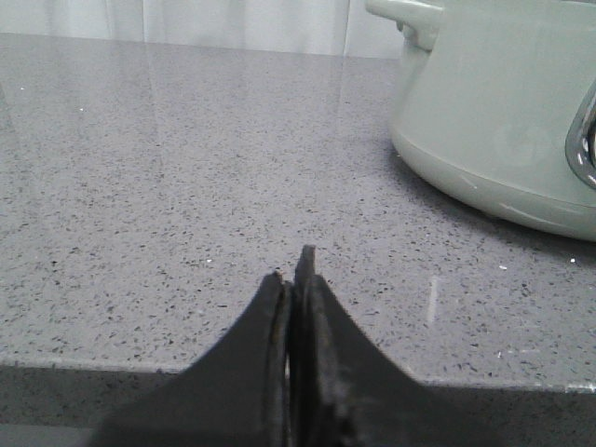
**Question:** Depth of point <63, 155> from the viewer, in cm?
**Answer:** Maybe 34.4 centimetres.

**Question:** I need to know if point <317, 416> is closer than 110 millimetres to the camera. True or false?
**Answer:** true

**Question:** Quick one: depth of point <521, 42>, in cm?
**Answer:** Estimated at 23.1 centimetres.

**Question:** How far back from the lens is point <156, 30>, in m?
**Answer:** The camera is 0.718 metres from point <156, 30>.

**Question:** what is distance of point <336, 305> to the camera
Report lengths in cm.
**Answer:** I'd say 10.2 centimetres.

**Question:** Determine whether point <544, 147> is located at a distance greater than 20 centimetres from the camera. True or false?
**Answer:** true

